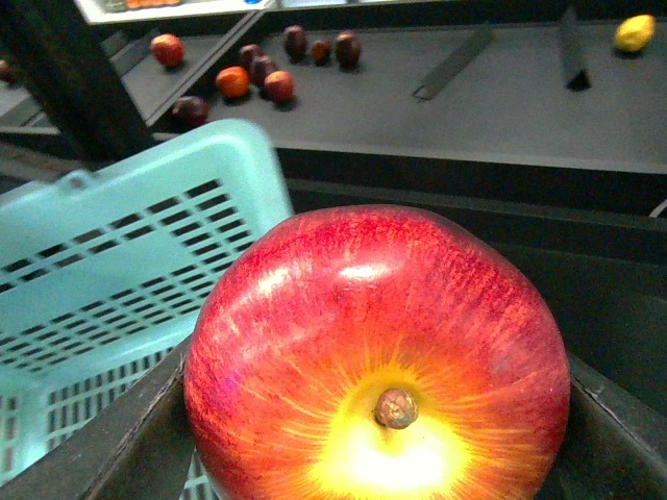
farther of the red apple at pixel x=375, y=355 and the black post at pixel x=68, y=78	the black post
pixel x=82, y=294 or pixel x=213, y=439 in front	pixel x=213, y=439
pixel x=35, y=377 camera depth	39.0 cm
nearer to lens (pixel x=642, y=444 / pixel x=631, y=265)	pixel x=642, y=444
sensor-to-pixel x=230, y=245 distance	32.6 cm
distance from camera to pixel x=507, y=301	6.7 cm
